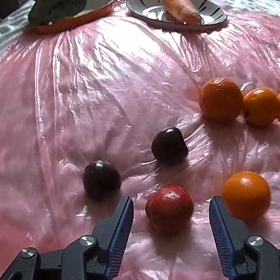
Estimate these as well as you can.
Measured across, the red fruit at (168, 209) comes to 3.2 centimetres.
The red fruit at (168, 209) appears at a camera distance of 12.6 centimetres.
